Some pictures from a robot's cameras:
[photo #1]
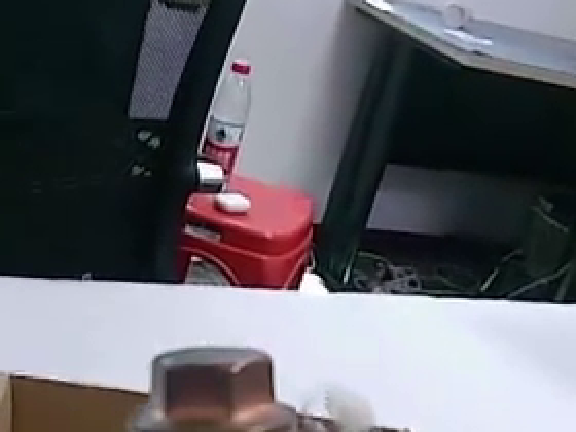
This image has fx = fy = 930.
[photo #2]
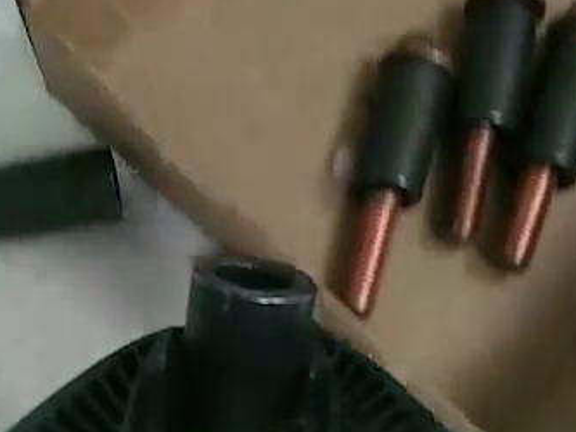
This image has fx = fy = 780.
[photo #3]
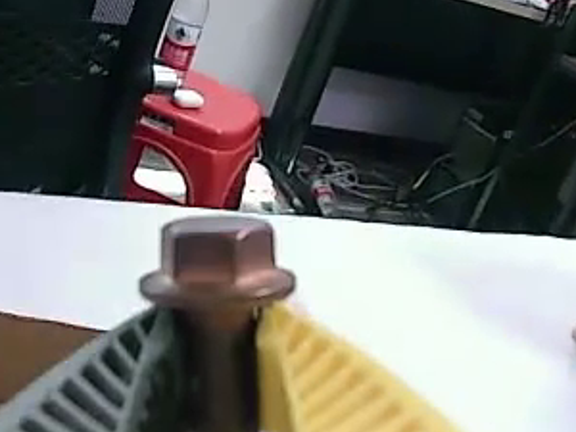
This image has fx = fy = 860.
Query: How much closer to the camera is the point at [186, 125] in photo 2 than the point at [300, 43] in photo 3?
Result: 7.7 feet
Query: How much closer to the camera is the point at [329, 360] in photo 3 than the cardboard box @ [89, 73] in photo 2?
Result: 0.2 feet
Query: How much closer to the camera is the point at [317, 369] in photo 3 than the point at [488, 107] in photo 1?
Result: 8.1 feet
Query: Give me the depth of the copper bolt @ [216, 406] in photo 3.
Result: approximately 0.4 feet
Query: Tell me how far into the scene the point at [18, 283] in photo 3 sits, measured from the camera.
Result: approximately 1.5 feet
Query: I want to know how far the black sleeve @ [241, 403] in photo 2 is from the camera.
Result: approximately 0.4 feet
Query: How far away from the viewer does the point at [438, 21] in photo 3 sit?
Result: approximately 8.5 feet
